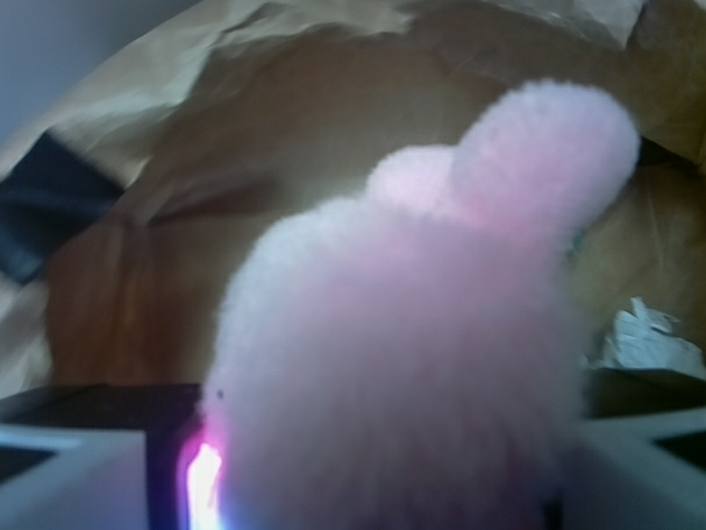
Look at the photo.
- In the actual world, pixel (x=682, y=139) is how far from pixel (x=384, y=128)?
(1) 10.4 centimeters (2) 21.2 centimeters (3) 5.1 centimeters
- 1
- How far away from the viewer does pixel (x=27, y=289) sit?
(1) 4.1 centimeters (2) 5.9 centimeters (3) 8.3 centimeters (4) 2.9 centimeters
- 3
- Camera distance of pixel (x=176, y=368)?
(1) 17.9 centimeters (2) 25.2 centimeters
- 1
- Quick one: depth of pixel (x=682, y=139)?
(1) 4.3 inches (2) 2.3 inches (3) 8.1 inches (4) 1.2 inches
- 1
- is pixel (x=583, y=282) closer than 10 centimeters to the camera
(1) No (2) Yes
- 1
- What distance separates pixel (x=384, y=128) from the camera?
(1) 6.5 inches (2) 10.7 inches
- 1
